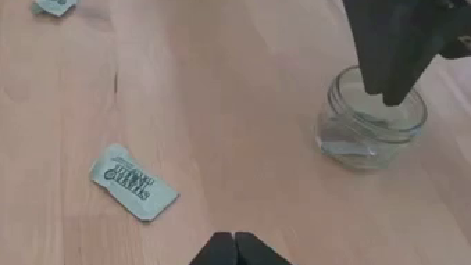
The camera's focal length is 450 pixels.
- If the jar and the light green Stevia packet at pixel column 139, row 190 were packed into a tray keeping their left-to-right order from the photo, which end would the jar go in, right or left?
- right
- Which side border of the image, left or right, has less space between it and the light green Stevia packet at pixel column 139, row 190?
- left
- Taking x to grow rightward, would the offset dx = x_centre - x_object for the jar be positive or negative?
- negative
